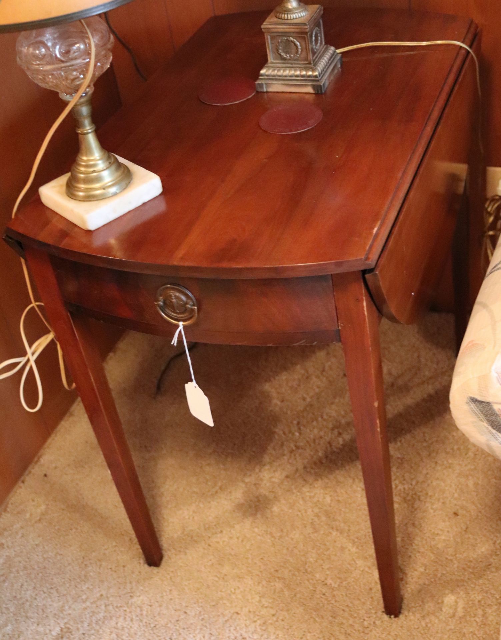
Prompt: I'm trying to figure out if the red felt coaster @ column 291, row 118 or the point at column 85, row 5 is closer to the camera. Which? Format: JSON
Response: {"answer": "point at column 85, row 5"}

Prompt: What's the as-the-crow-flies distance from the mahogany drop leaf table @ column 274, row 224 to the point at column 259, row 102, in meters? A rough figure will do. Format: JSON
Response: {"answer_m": 0.3}

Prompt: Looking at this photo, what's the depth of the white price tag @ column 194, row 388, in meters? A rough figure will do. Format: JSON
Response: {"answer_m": 1.5}

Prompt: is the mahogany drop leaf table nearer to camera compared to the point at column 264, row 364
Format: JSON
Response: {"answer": true}

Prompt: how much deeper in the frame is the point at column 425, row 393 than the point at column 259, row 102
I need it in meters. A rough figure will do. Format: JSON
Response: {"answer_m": 0.4}

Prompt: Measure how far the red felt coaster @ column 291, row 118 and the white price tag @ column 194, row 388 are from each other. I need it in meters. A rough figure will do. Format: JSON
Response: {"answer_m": 0.4}

